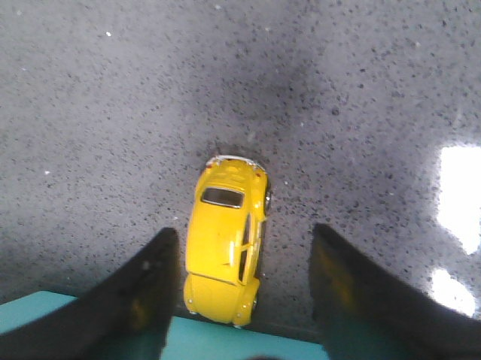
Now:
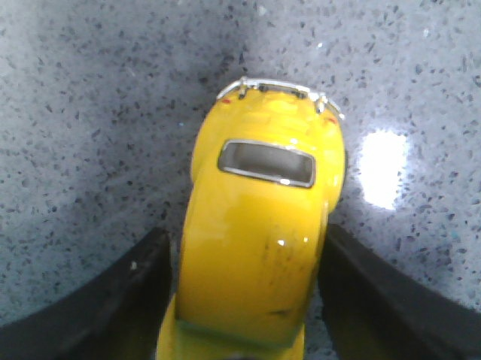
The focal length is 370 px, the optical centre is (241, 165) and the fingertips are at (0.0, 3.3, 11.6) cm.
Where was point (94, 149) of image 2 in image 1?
[151, 192]
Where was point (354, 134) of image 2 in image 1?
[274, 178]
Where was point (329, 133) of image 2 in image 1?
[256, 181]
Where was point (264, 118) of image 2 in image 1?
[223, 175]
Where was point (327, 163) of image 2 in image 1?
[253, 196]
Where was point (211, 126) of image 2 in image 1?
[201, 180]
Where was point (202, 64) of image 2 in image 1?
[198, 147]
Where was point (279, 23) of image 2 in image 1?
[232, 125]
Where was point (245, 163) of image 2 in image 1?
[212, 197]
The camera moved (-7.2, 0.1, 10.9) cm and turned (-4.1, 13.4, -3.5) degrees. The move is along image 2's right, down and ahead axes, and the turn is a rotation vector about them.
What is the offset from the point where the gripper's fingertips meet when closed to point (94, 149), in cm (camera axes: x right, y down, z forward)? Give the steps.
Match in image 1: (151, 192)
Lens distortion: small
Corrected for the turn = (151, 192) rotated by (4.1, -13.4, 3.5) degrees = (51, 158)
Shift in x = 51 − 94 = -43 px
Pixels from centre = 51 − 241 = -190 px
Depth = (focal length × move right − pixels from centre × move ahead) ÷ shift = (370 × (-7.2) − (-190) × 10.9) ÷ (-43) = (-2664 − (-2071)) ÷ (-43) = -593 ÷ (-43) = 13.8 cm
Right of the camera = (x − centre x) × depth ÷ focal length = (94 − 241) × 13.8 ÷ 370 = -5.5 cm
Down from the camera = (y − centre y) × depth ÷ focal length = (149 − 165) × 13.8 ÷ 370 = -0.6 cm
From the fingertips = (right, down, depth) − fingertips = (-5.5, -0.6, 13.8) − (0.0, 3.3, 11.6) = (-5.5, -3.9, 2.2) cm
Between the fingers? no
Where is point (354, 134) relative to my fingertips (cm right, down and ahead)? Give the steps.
Match in image 1: (274, 178)
Lens distortion: small
Corrected for the turn = (274, 178) rotated by (4.1, -13.4, 3.5) degrees = (187, 151)
Shift in x = 187 − 354 = -167 px
Pixels from centre = 187 − 241 = -54 px
Depth = (focal length × move right − pixels from centre × move ahead) ÷ shift = (370 × (-7.2) − (-54) × 10.9) ÷ (-167) = (-2664 − (-588.6)) ÷ (-167) = -2075.4 ÷ (-167) = 12.4 cm
Right of the camera = (x − centre x) × depth ÷ focal length = (354 − 241) × 12.4 ÷ 370 = 3.8 cm
Down from the camera = (y − centre y) × depth ÷ focal length = (134 − 165) × 12.4 ÷ 370 = -1.0 cm
From the fingertips = (right, down, depth) − fingertips = (3.8, -1.0, 12.4) − (0.0, 3.3, 11.6) = (3.8, -4.3, 0.8) cm
Between the fingers? no
